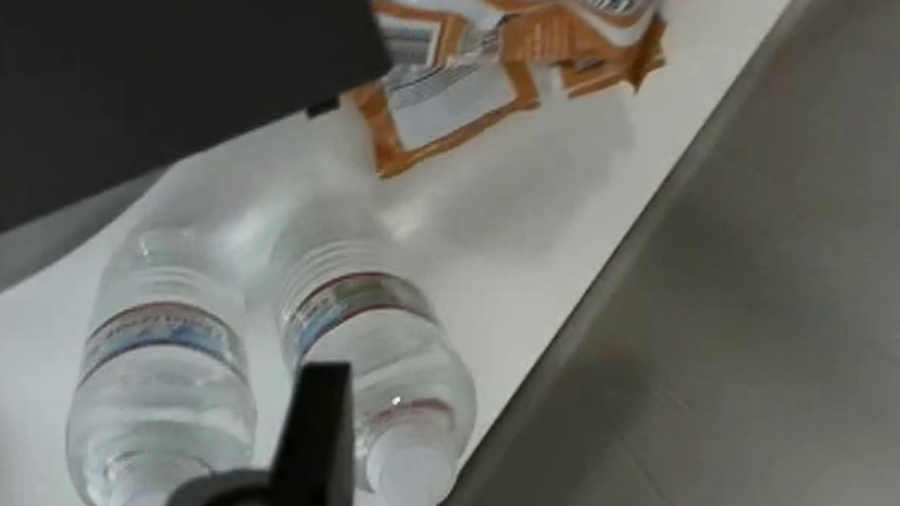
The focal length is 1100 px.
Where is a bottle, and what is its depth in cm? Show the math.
Position in the image: (166, 403)
Endpoints: (78, 387), (249, 387)
Span in pixels = 249 − 78 = 171 px
Real span ≈ 6.1 cm
Depth = focal length × real span / span in pixels = 1100 × 6.1 / 171 = 39.2 cm
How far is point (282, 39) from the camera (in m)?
0.272
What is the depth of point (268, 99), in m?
0.276
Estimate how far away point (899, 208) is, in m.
1.008
